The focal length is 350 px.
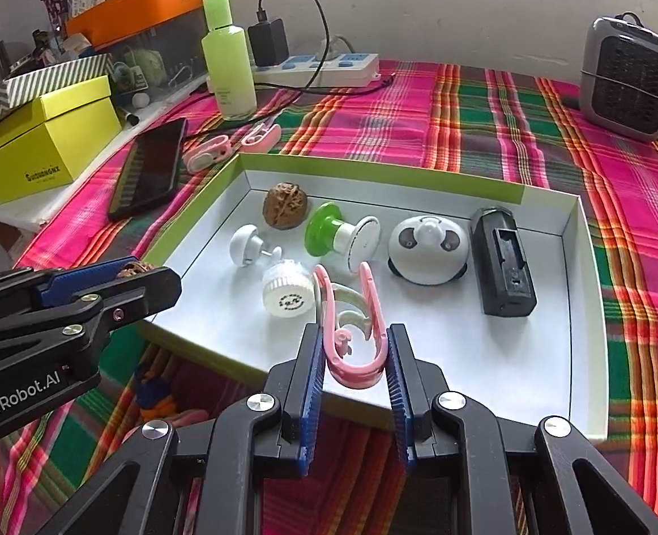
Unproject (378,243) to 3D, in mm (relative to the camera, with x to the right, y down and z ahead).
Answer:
(29, -14, 201)

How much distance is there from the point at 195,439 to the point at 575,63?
0.661 meters

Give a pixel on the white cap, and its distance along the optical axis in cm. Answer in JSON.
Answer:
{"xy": [289, 296], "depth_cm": 17.3}

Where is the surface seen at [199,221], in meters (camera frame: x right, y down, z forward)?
(-0.088, -0.030, 0.221)

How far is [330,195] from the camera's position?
0.792 ft

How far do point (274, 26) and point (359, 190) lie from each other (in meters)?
0.336

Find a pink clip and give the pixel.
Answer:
(351,321)

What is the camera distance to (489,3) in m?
0.385

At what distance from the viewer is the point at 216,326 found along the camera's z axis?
0.189 metres

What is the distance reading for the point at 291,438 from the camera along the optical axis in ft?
0.241

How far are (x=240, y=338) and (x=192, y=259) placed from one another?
73 mm

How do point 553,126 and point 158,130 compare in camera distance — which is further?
point 158,130

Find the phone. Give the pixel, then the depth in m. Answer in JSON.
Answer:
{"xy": [150, 168], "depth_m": 0.309}

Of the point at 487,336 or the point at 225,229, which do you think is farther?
the point at 225,229

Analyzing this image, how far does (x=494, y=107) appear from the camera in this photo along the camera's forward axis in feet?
1.064

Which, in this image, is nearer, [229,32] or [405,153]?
[405,153]

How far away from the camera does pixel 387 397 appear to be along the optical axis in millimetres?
150

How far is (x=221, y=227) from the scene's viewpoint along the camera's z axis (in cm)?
24.4

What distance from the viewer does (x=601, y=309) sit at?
0.119m

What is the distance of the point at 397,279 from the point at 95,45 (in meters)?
0.638
